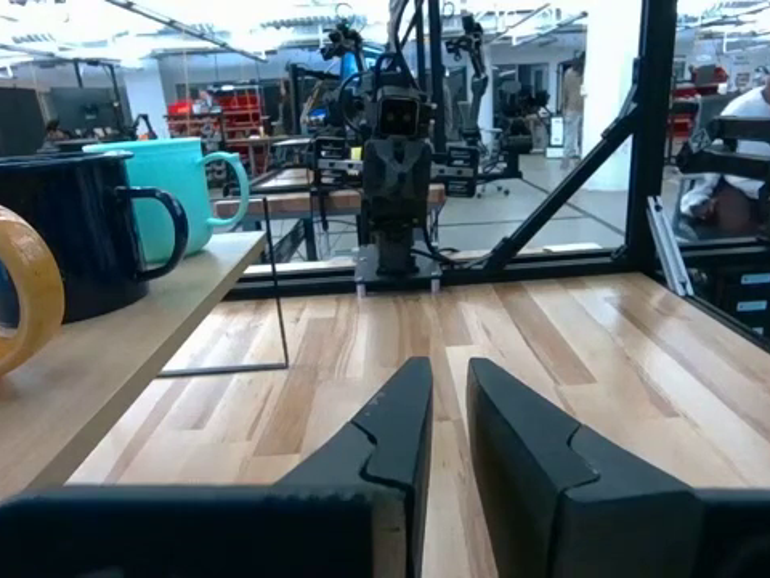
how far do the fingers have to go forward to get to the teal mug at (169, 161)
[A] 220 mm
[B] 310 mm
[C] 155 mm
B
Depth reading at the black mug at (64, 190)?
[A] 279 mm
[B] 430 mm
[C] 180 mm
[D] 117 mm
A
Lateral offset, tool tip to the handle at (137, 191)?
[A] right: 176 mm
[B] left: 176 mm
B
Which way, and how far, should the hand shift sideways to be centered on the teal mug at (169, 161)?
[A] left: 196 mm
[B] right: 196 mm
A
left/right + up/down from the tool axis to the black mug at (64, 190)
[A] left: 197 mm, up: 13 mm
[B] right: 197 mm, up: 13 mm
A
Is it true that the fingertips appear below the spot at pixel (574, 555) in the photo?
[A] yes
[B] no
B
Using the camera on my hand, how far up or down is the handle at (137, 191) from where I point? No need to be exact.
Up: 6 mm
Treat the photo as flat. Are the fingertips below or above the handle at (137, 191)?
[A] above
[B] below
B
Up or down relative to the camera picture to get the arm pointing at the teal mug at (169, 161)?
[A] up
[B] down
A
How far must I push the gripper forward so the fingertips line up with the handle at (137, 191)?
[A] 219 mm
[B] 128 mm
A
